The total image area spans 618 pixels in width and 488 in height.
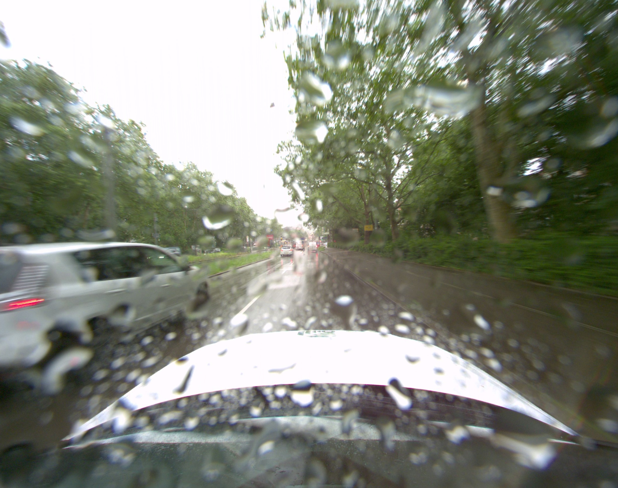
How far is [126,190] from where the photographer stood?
95.7 ft

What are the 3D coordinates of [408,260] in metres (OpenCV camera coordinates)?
(6.32, 1.17, 15.42)

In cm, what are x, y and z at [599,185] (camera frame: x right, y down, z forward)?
(978, -193, 789)

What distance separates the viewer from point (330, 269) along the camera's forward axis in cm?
5658

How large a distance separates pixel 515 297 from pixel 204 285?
23.2ft

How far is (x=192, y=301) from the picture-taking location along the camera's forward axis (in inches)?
193

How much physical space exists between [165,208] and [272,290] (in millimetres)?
57642

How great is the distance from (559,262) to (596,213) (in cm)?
538

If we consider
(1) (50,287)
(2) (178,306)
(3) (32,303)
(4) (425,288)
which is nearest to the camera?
(3) (32,303)

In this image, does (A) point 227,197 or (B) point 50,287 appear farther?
(A) point 227,197

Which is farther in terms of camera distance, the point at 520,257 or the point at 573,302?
the point at 520,257

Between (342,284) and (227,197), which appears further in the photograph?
(227,197)

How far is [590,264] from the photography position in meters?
5.26

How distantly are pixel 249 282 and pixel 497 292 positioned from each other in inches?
321

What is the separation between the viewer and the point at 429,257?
490 inches

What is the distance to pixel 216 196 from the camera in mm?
54367

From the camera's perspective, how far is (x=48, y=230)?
24.6 metres

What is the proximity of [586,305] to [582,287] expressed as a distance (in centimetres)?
155

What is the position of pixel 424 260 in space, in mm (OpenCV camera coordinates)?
(6360, 988, 13207)

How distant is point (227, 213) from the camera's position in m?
63.2

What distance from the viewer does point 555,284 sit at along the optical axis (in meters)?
6.10

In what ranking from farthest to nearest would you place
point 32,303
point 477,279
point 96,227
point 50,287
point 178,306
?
point 96,227 → point 477,279 → point 178,306 → point 50,287 → point 32,303

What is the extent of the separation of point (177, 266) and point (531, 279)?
9.33 metres
